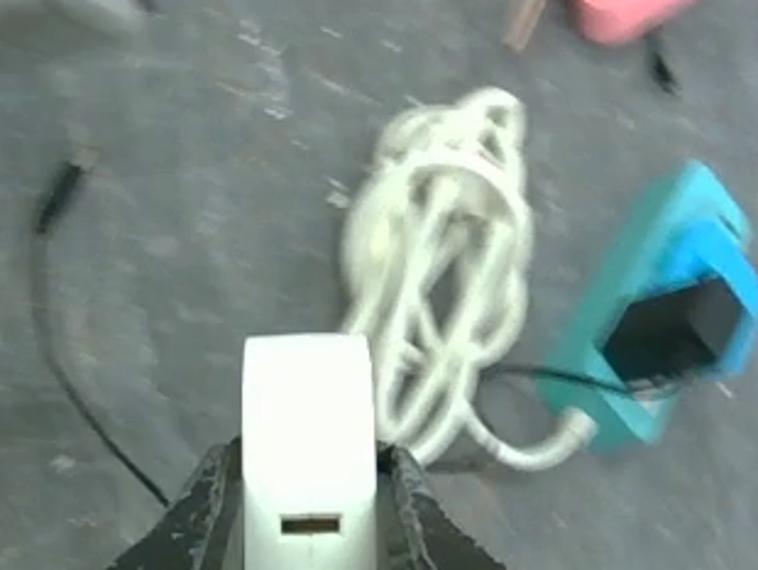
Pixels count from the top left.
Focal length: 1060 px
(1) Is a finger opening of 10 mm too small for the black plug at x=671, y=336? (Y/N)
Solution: Y.
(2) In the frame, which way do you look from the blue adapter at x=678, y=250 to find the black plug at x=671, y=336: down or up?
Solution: Down.
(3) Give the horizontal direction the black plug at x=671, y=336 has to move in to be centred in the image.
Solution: Left.
